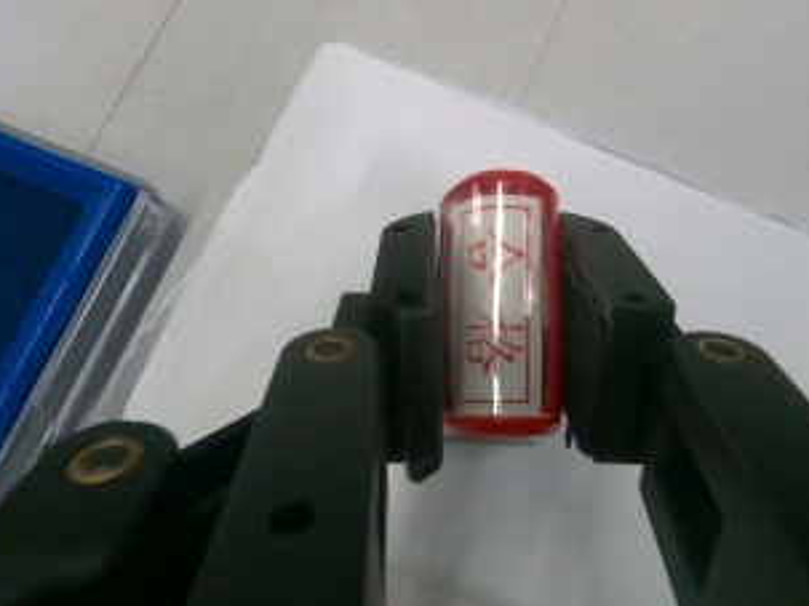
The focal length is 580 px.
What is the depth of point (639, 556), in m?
0.126
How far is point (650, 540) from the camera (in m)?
0.126
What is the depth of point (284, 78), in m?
0.144
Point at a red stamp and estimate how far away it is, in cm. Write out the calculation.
Pixel: (497, 313)
Edge pixels: (500, 172), (500, 436)
Apparent size = 436 − 172 = 264 px
Physical size ≈ 4.7 cm
Depth = focal length × physical size ÷ apparent size = 580 × 4.7 ÷ 264 = 10.3 cm
